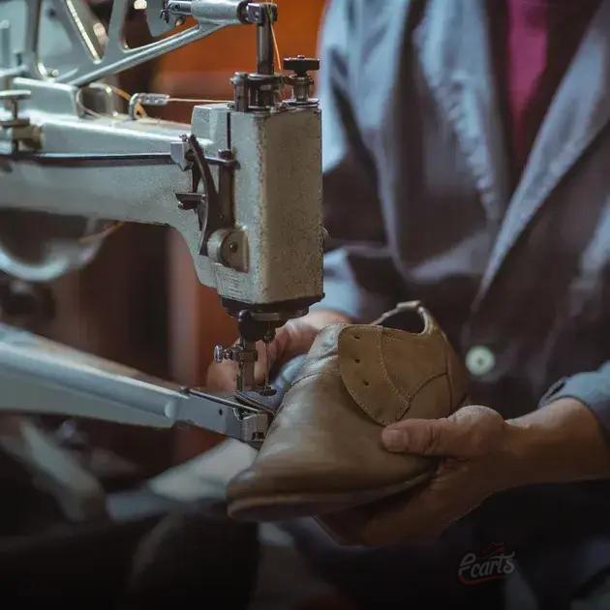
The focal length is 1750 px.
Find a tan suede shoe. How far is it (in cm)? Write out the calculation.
Location: (350, 420)
Endpoints: (247, 519), (441, 331)
Size in pixels = sqrt((441 - 247)^2 + (519 - 331)^2) = 270 px
Physical size ≈ 22.0 cm
Depth = focal length * physical size / size in pixels = 1750 * 22.0 / 270 = 142.6 cm
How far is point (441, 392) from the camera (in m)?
1.509
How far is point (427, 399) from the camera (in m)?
1.490
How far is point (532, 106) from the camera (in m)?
1.662
